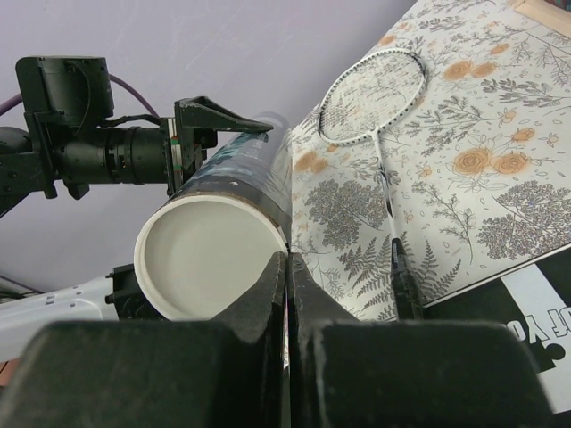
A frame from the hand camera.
Question: What's the camera's distance to point (x=534, y=219)? No need to be exact. Use a full sentence.
Answer: In camera coordinates, point (x=534, y=219) has a depth of 32 cm.

Question: Which is the more faraway one, point (x=55, y=283) or point (x=528, y=230)? Use a full sentence.
Answer: For point (x=55, y=283) versus point (x=528, y=230), the deeper object is point (x=55, y=283).

Question: Please report the distance between the lens and point (x=264, y=218). No need to be exact. Use a full sentence.
Answer: Point (x=264, y=218) sits 14 cm from the camera.

Question: How far off is point (x=211, y=116) from point (x=264, y=218)? No need to be exact. Use a full sentence.
Answer: In the real scene, point (x=264, y=218) and point (x=211, y=116) are separated by 19 cm, point to point.

Question: What distance is point (x=165, y=21) from the camera at? No need to be exact. Use a full sentence.
Answer: Point (x=165, y=21) appears at a camera distance of 58 cm.

Question: Depth of point (x=211, y=116) from the viewer? No need to be exact. Use a full sentence.
Answer: The z-distance from the camera to point (x=211, y=116) is 30 cm.

Question: Compute the depth of point (x=430, y=285) in camera coordinates. No need to be exact. Use a full sentence.
Answer: From the lens, point (x=430, y=285) is about 34 cm away.

